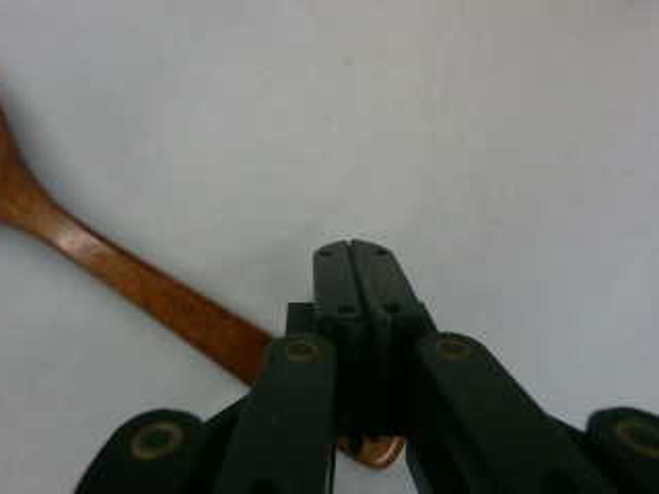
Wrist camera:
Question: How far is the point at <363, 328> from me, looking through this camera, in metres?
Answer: 0.075

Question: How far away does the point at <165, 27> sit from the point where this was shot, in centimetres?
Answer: 12.0

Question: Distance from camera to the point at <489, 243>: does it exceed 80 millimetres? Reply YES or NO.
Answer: YES

